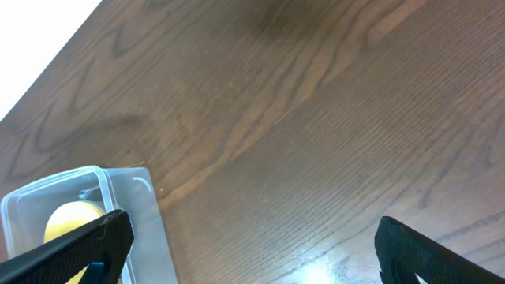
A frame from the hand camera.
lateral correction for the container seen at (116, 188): left
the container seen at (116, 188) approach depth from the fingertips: 18.3 cm
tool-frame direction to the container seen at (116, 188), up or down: down
